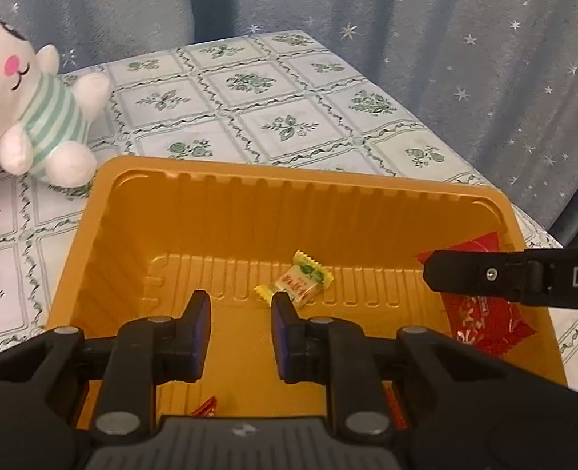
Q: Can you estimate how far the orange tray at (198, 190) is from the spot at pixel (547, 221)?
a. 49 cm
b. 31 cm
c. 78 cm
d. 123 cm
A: d.
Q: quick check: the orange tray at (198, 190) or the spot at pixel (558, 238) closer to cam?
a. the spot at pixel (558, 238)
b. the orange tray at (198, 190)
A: b.
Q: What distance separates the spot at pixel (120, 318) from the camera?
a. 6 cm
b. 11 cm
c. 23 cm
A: c.
